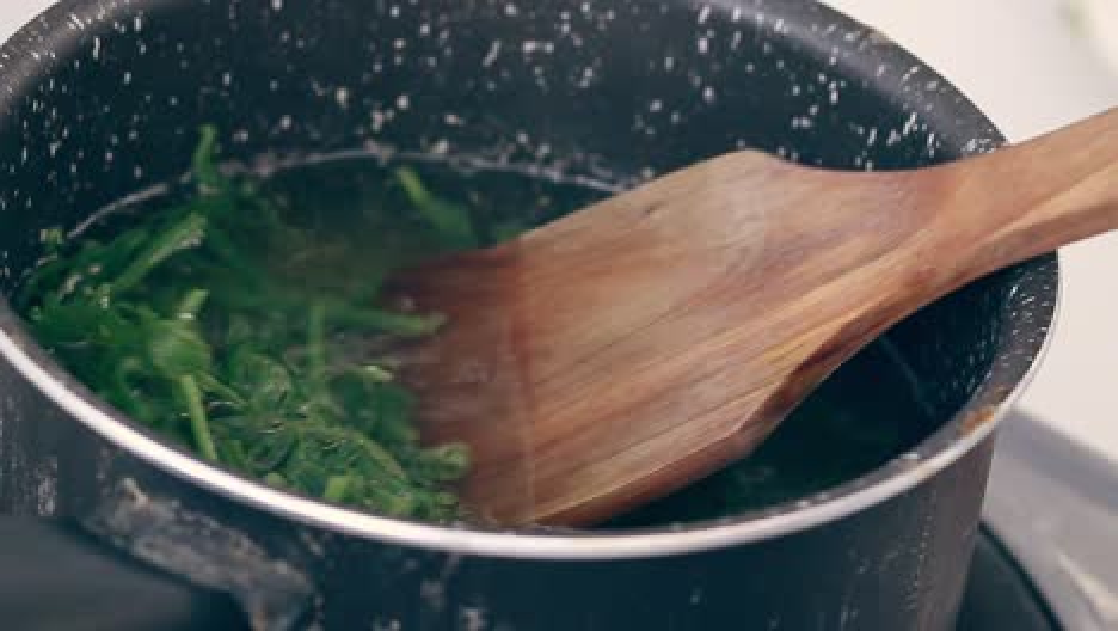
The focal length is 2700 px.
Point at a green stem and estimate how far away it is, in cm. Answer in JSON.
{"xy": [316, 345], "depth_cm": 49.0}
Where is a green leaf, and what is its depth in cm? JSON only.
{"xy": [438, 211], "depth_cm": 53.7}
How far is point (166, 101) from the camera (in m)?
0.495
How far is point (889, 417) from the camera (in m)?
0.490
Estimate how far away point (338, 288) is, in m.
0.513
